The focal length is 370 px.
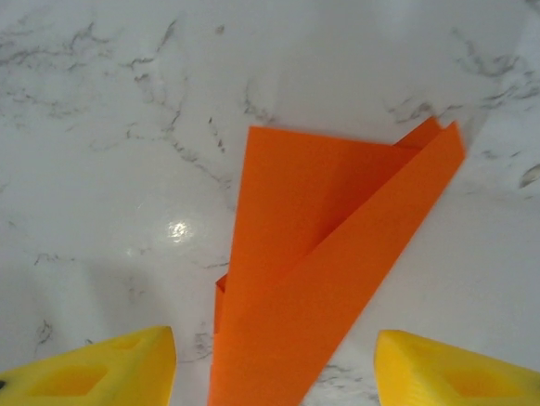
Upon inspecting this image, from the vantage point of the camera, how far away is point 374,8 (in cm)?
13.1

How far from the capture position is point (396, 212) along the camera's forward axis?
4.97 inches

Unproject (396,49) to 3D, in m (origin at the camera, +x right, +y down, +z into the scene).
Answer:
(0.045, -0.055, 0.130)

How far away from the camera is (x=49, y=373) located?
68mm

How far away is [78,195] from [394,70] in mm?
146

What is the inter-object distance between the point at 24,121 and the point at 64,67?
0.109 feet

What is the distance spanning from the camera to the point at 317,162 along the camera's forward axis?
13.5 cm

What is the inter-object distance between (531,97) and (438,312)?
0.267ft

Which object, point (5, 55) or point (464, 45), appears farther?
point (5, 55)

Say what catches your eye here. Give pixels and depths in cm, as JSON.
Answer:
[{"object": "paper plane", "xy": [320, 242], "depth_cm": 13.5}]

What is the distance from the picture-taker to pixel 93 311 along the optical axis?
172mm

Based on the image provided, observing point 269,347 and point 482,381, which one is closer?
point 482,381

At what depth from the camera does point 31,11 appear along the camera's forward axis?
0.545ft

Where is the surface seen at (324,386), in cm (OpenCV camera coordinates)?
(2.2, 7.5, 14.8)

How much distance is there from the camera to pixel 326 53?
0.446 ft

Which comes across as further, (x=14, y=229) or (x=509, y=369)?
(x=14, y=229)

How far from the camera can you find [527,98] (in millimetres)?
121

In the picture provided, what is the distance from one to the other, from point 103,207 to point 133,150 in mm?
30
